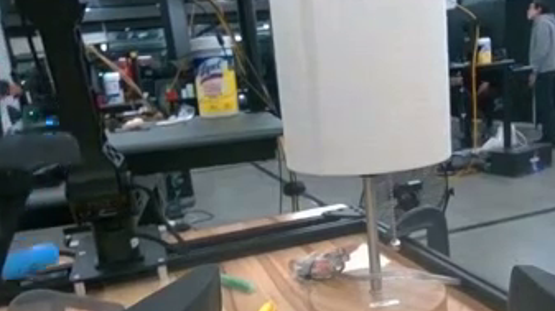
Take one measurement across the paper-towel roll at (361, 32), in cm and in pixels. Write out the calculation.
True size ≈ 13.9 cm
Edges: (274, 38), (445, 28)
Size in pixels = √((445 - 274)² + (38 - 28)²) = 171 px
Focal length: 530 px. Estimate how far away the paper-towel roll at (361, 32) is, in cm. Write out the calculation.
Distance from the camera = focal length × true size / size in pixels = 530 × 13.9 / 171 = 43.1 cm
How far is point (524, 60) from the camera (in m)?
4.97
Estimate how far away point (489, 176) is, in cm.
484.8
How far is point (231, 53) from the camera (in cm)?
146.2
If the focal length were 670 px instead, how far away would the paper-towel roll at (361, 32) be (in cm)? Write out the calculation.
Distance from the camera = focal length × true size / size in pixels = 670 × 13.9 / 171 = 54.5 cm
